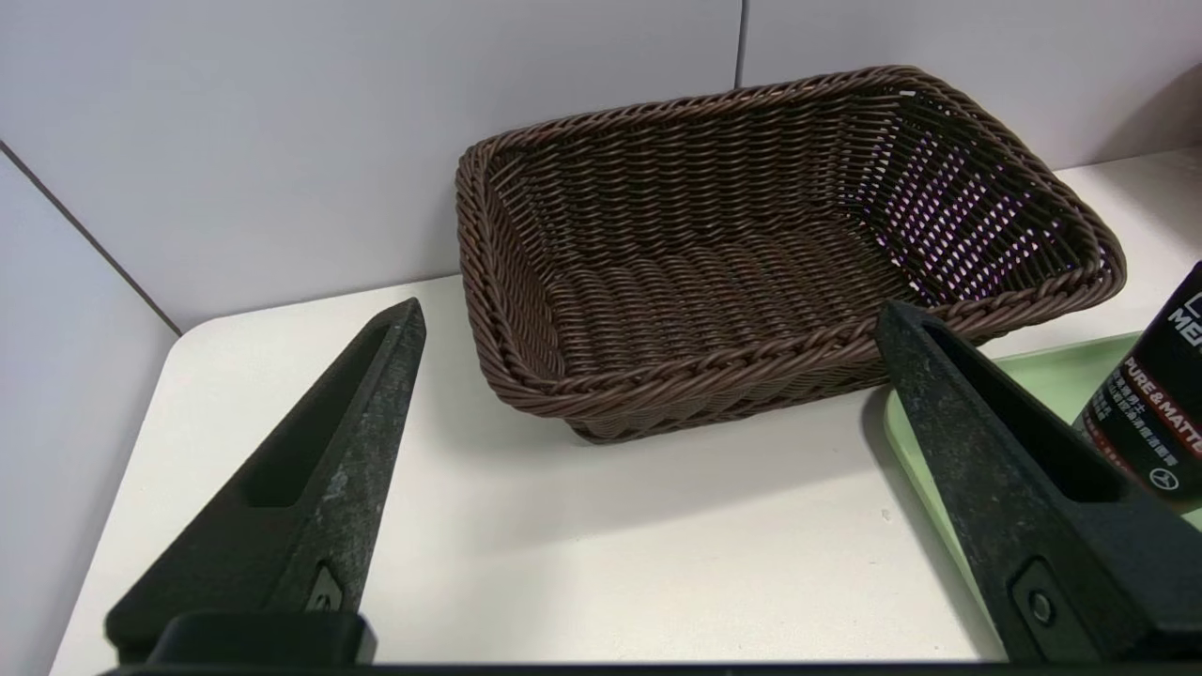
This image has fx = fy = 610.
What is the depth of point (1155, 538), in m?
0.067
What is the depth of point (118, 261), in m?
0.383
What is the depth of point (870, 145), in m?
0.396
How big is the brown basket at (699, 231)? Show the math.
Real size ≈ 29.8 cm
Opposite edges: (467, 302), (1069, 190)
Size in pixels = sqrt((1069 - 467)^2 + (302 - 190)^2) = 612 px
